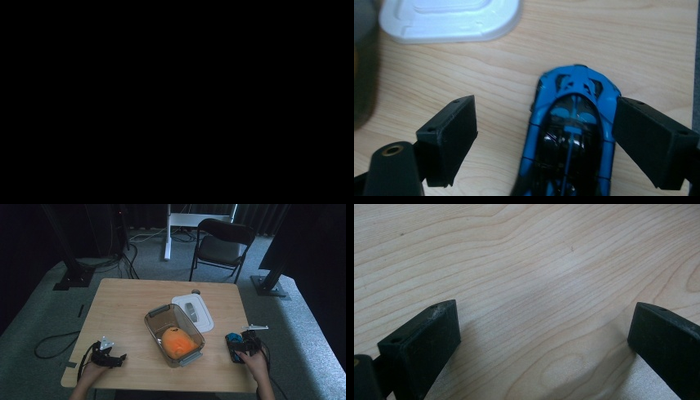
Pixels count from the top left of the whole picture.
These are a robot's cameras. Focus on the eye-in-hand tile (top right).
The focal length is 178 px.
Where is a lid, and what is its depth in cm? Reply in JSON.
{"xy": [448, 20], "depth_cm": 20.0}
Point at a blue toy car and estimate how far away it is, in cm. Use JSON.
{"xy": [570, 135], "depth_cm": 12.3}
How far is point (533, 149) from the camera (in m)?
0.126
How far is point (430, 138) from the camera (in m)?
0.064
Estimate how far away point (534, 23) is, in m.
0.196
